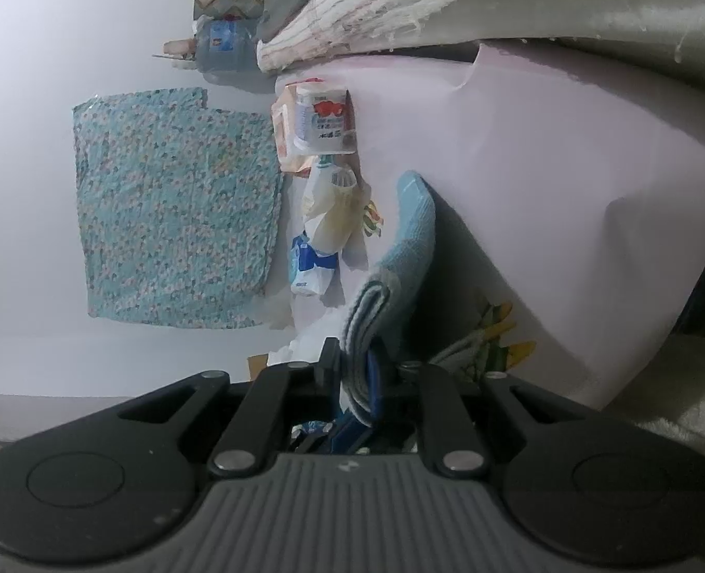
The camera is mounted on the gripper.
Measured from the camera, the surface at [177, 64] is 1.49 m away.
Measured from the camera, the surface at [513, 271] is 0.18 m away.
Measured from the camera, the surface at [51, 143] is 1.54 m away.
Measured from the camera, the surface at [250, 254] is 2.12 m away.
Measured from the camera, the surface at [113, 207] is 1.80 m away.
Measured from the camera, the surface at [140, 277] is 2.02 m away.
